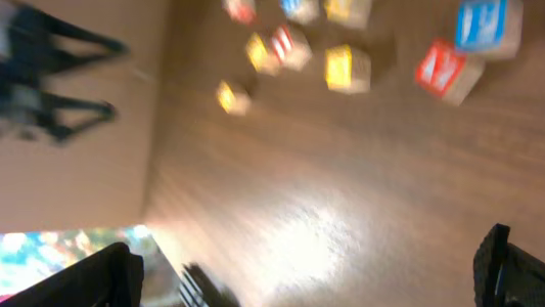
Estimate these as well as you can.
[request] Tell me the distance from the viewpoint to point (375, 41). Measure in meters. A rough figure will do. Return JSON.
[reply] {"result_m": 0.33}
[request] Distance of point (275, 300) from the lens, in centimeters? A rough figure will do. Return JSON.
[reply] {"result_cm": 44}
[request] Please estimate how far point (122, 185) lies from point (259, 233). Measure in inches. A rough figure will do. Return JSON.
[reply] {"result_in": 22}
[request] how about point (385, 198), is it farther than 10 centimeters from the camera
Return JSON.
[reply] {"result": true}
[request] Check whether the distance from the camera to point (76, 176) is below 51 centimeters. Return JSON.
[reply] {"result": false}
